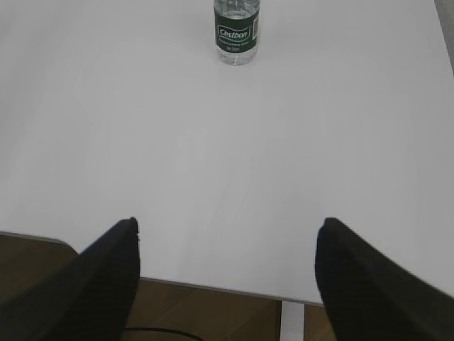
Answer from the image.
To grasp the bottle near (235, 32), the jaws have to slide right.
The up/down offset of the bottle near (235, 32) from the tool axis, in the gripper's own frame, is 3.5 cm up.
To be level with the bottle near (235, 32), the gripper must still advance 36.1 cm.
